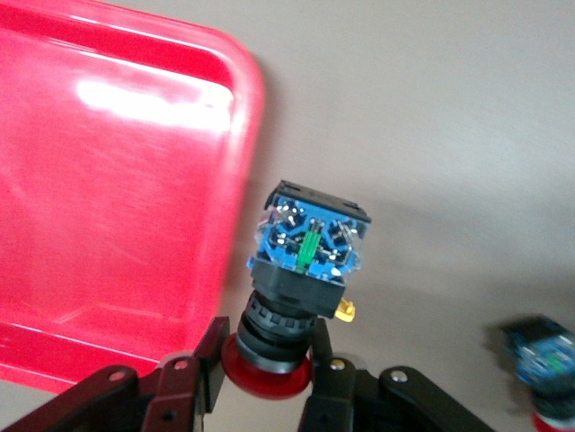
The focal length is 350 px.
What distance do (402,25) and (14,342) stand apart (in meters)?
0.358

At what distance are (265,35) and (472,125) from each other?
148mm

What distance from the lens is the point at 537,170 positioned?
23.2 cm

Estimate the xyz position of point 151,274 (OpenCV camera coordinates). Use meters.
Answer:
(-0.104, 0.040, 0.259)

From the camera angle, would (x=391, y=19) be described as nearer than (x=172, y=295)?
Yes

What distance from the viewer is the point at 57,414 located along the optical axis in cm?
9.2

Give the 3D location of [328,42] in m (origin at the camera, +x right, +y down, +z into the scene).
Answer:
(0.025, -0.114, 0.224)

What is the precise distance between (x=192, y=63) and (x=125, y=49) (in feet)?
0.150

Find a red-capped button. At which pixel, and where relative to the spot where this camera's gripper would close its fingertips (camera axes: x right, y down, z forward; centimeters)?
[305,261], offset (1.5, -4.9, -4.9)

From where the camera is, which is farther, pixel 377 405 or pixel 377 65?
pixel 377 65

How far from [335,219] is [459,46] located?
0.580ft

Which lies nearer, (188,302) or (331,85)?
(331,85)

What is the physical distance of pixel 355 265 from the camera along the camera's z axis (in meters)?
0.117

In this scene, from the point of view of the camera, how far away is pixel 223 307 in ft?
0.855

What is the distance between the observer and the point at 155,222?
251 mm

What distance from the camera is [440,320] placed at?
0.255 m

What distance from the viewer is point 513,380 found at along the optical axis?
261 millimetres

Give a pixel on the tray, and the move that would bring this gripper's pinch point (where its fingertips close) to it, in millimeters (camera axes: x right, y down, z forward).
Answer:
(108, 180), offset (-120, -90, 83)

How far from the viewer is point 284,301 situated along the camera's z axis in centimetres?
11.8
